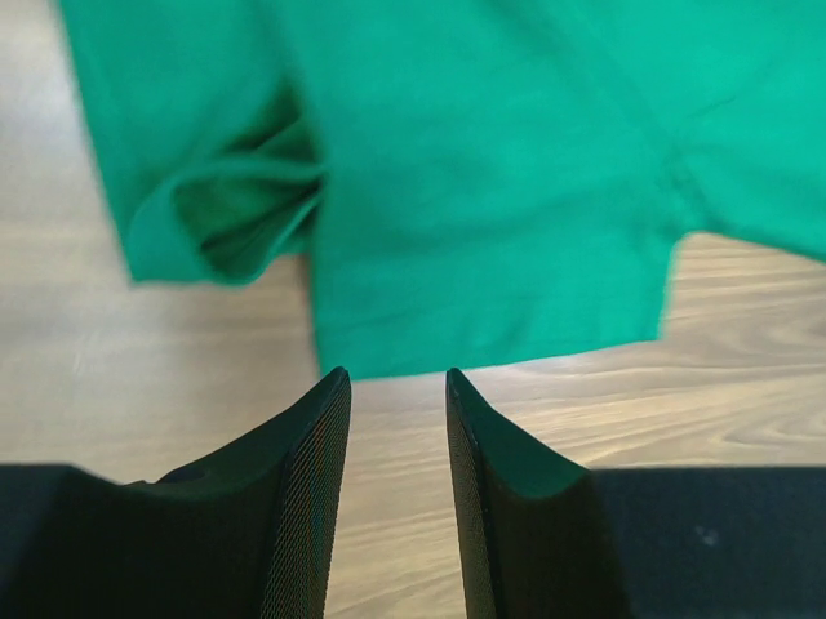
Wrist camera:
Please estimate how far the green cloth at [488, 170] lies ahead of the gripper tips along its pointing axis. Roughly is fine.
The approach depth from the fingertips to the green cloth at [488, 170] is about 3 in.
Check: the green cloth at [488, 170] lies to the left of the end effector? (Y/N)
N
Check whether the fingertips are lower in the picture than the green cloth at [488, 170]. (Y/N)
Y.
